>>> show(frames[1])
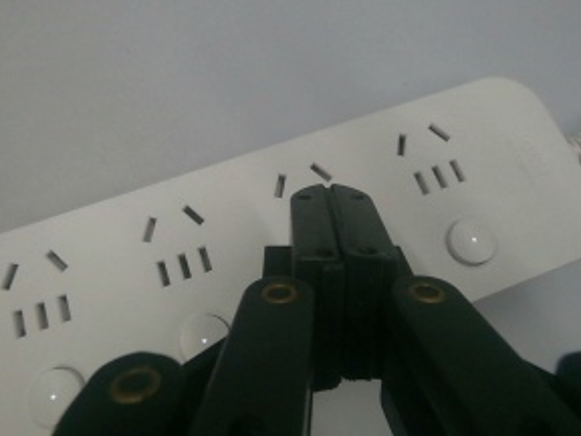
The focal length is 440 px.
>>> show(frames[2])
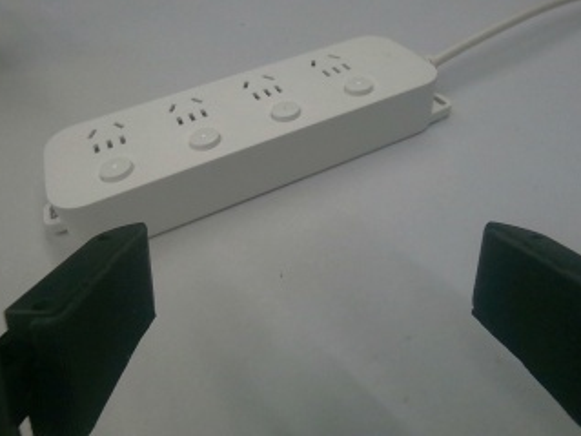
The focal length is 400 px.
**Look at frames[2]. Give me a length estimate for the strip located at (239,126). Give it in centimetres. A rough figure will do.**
19

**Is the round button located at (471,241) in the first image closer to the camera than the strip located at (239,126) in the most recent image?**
yes

